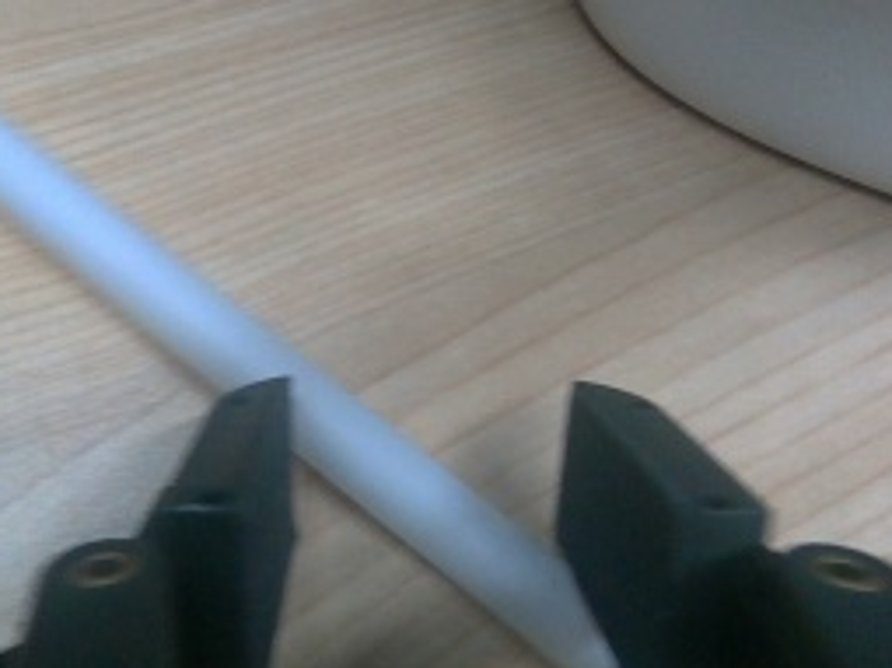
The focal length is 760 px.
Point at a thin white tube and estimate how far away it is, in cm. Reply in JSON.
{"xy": [379, 466], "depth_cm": 10.8}
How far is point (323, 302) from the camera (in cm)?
12.4
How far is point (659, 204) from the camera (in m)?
0.135
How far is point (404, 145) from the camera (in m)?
0.137
